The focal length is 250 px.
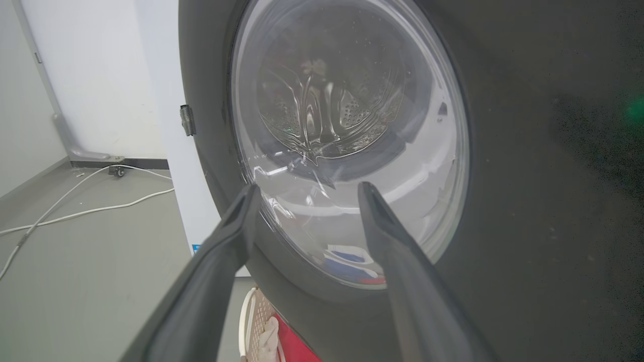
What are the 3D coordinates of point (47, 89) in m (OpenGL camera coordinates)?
(-1.008, 0.314, -0.861)

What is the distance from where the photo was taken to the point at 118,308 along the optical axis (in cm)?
56.6

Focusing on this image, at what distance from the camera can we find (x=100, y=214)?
0.837 m

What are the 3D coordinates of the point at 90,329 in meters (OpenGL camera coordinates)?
(-0.510, -0.347, -0.520)

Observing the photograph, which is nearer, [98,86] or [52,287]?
[52,287]

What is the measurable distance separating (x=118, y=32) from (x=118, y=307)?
2.820 feet

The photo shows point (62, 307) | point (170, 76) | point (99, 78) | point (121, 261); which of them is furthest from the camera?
point (99, 78)

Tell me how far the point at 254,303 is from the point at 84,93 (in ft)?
3.417

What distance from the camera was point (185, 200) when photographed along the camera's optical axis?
49.8cm

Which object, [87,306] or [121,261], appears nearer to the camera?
[87,306]

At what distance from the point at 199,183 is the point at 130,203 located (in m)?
0.629

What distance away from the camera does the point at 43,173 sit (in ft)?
2.934

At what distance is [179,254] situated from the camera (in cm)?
71.7

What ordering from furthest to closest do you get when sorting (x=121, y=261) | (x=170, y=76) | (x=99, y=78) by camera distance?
(x=99, y=78)
(x=121, y=261)
(x=170, y=76)

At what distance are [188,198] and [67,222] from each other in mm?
660

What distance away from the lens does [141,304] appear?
579 mm

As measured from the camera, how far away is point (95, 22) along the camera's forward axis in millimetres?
778

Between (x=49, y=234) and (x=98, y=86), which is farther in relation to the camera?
(x=98, y=86)

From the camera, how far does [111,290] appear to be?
23.74 inches

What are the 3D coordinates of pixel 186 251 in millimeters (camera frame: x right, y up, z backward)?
(-393, -229, -725)

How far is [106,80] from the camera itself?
0.883 m

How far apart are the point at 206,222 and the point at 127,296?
314 mm

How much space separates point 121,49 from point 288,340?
1053mm
